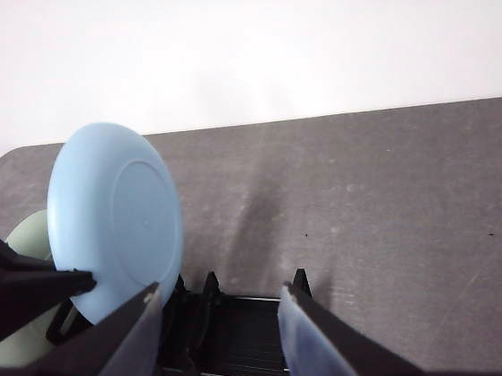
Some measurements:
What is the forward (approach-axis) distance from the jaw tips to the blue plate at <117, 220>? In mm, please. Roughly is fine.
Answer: about 201 millimeters
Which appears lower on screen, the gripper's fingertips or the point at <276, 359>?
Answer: the point at <276, 359>
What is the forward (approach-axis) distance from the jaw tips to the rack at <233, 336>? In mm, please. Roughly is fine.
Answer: about 297 millimeters
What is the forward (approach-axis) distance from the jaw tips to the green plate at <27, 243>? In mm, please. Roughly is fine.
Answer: about 292 millimeters
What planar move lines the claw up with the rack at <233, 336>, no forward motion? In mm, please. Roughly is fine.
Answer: right 15 millimeters, down 251 millimeters
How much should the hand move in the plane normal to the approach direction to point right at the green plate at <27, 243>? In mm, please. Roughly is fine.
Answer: left 214 millimeters, down 121 millimeters
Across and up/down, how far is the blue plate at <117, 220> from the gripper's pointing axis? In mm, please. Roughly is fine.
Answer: left 88 millimeters, down 56 millimeters
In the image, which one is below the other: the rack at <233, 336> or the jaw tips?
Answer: the rack at <233, 336>
